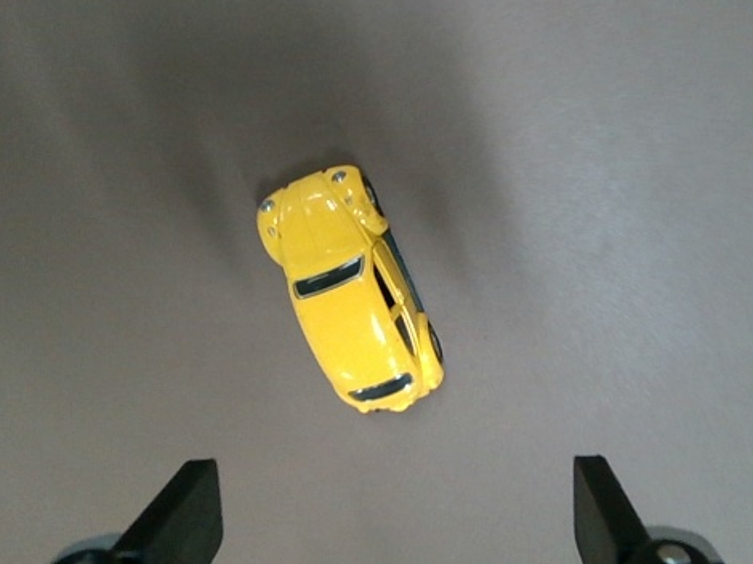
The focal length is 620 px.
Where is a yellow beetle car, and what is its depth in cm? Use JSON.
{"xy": [324, 226], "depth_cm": 23.0}
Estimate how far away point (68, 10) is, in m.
0.244
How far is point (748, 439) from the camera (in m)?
0.271
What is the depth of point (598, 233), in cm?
25.4
